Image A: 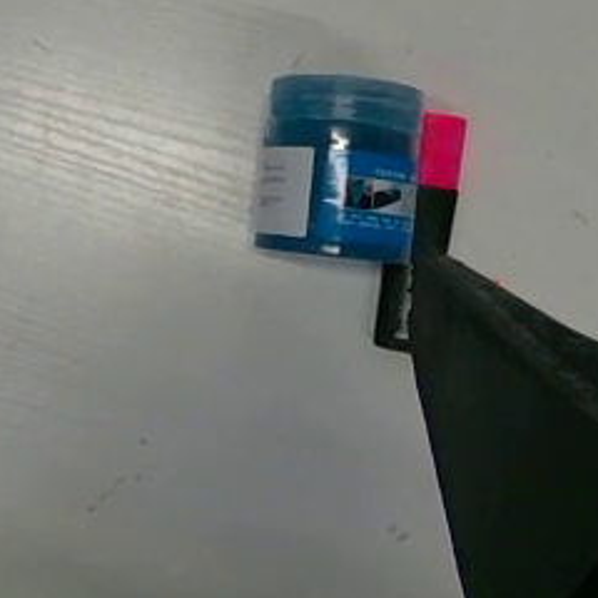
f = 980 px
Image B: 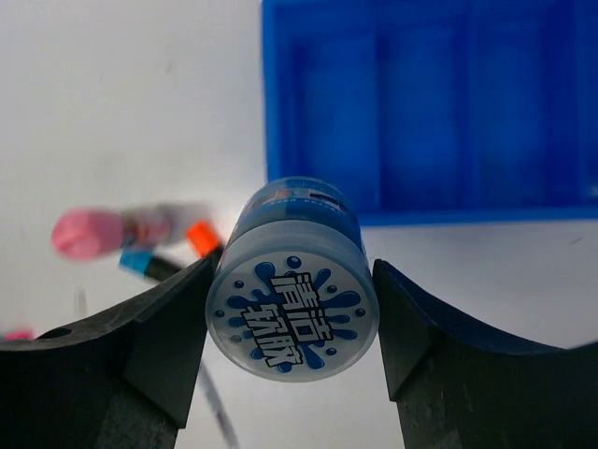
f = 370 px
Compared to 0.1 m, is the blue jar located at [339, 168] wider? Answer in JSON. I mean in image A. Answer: {"result": false}
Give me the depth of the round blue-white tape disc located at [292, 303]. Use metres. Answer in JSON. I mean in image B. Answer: {"result_m": 0.13}
